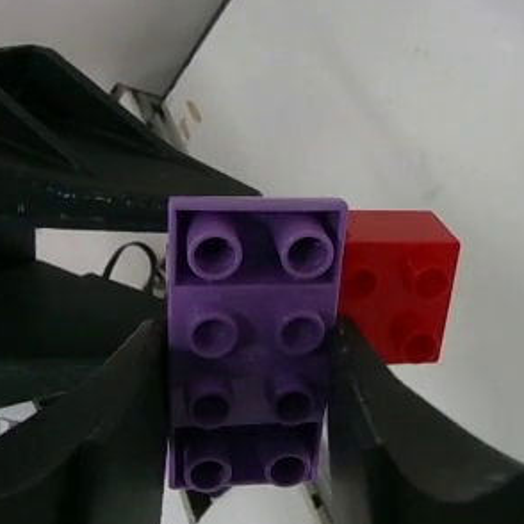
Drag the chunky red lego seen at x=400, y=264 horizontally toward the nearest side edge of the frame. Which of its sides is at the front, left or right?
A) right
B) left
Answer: A) right
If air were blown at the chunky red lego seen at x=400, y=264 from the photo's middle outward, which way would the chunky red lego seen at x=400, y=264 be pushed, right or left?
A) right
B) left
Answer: A) right
